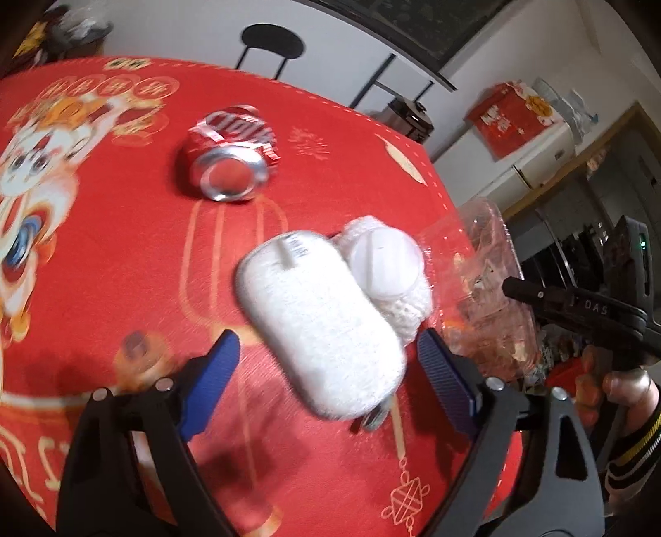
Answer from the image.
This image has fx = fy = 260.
From the viewpoint of this photo, the white oval sponge is 17.9 cm away.
Side to side, the width of the white oval sponge is about 8.7 cm.
In terms of distance to the camera, between the white knitted cloth and the crushed red soda can the larger belongs to the white knitted cloth.
The white round lid appears at a camera distance of 21.7 cm.
